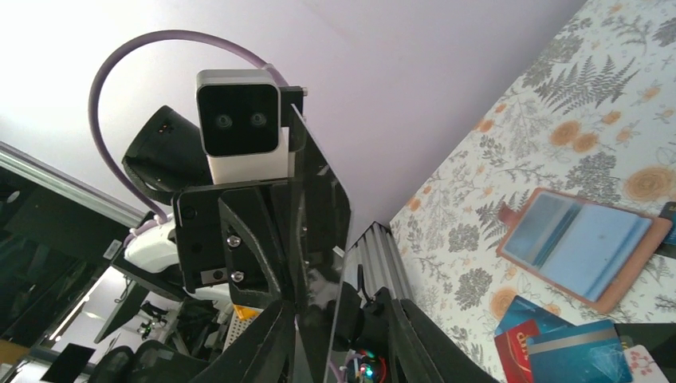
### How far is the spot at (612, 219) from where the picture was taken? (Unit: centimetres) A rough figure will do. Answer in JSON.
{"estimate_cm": 35}

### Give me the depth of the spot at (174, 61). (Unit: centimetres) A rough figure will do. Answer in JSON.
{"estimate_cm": 62}

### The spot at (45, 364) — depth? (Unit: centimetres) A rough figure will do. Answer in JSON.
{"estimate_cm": 294}

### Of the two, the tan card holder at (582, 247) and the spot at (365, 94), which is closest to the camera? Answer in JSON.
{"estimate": "tan card holder at (582, 247)"}

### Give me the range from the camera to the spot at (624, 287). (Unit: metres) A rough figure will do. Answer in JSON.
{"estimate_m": 0.31}

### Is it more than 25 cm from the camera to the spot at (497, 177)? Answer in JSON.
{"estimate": true}

